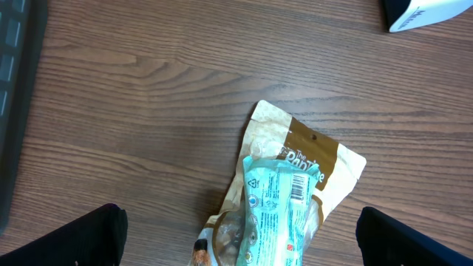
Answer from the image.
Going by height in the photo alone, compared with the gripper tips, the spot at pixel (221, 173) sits higher.
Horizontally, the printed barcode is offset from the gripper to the right.
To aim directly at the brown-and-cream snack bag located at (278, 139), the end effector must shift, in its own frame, down.
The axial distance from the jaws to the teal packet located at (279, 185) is 12cm.
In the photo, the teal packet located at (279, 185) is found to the right of the gripper.
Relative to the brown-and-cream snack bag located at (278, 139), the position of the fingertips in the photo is lower.
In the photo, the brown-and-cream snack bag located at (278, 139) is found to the right of the gripper.
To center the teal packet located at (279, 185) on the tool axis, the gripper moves 4cm to the right and 8cm down.
